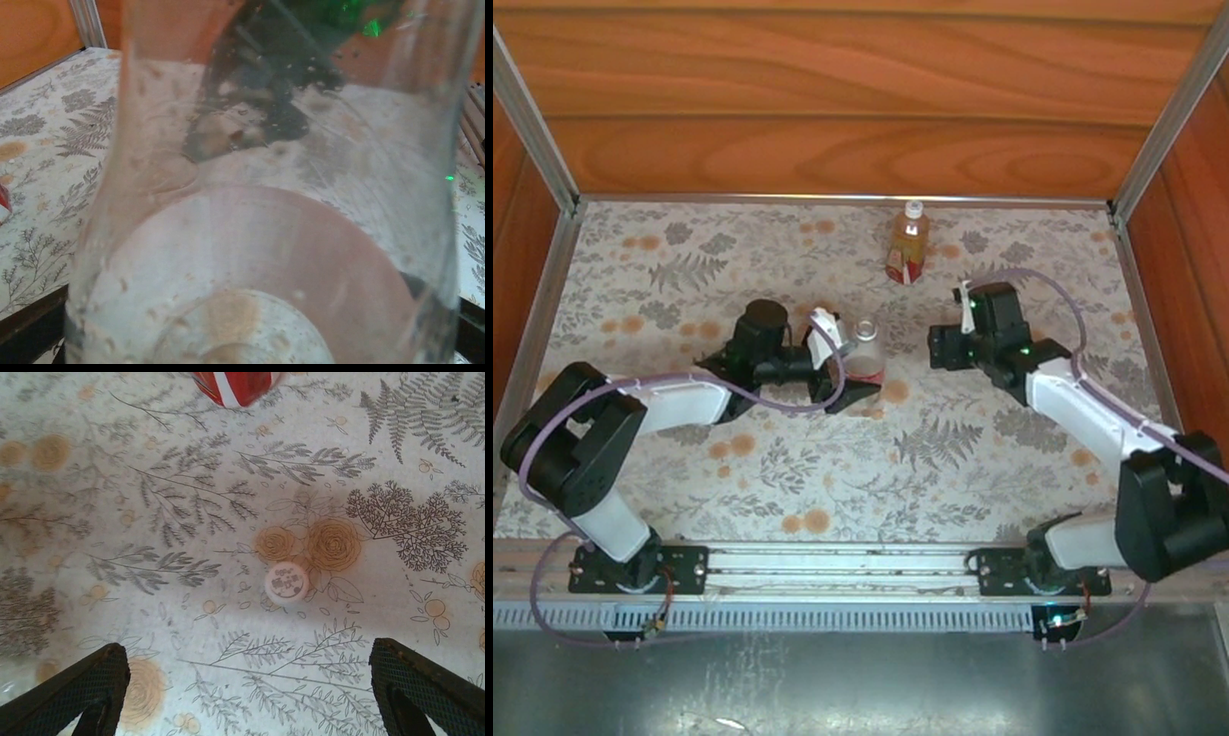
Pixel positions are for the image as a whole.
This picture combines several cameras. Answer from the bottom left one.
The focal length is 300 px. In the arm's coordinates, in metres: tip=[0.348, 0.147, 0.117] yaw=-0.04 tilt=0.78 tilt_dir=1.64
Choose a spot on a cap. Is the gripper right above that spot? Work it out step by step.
Cap: at (287, 583)
Spot straight below the gripper: (266, 652)
Error right in the picture: about 0.016 m
Error up in the picture: about 0.044 m
Picture right, in the arm's axes = (cos(yaw), sin(yaw)) = (cos(-0.04), sin(-0.04)) = (0.999, -0.040)
Picture up, in the arm's axes = (-sin(yaw), cos(yaw)) = (0.040, 0.999)
Move = error right * picture right + error up * picture up = 0.016 * (0.999, -0.040) + 0.044 * (0.040, 0.999) = (0.018, 0.043) m
New position = tip + move = (0.348, 0.147) + (0.018, 0.043) = (0.366, 0.190) m
Length of the move = sqrt(0.018^2 + 0.043^2) = 0.047 m
Lined up (within 0.02 m)? 0.047 >= 0.02, so no
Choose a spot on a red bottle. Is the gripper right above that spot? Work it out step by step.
Red bottle: at (231, 386)
Spot straight below the gripper: (266, 652)
Error right in the picture: about -0.018 m
Error up in the picture: about 0.192 m
Picture right, in the arm's axes = (cos(yaw), sin(yaw)) = (cos(-0.04), sin(-0.04)) = (0.999, -0.040)
Picture up, in the arm's axes = (-sin(yaw), cos(yaw)) = (0.040, 0.999)
Move = error right * picture right + error up * picture up = -0.018 * (0.999, -0.040) + 0.192 * (0.040, 0.999) = (-0.010, 0.193) m
New position = tip + move = (0.348, 0.147) + (-0.010, 0.193) = (0.338, 0.340) m
Length of the move = sqrt((-0.010)^2 + 0.193^2) = 0.193 m
Lined up (within 0.02 m)? 0.193 >= 0.02, so no
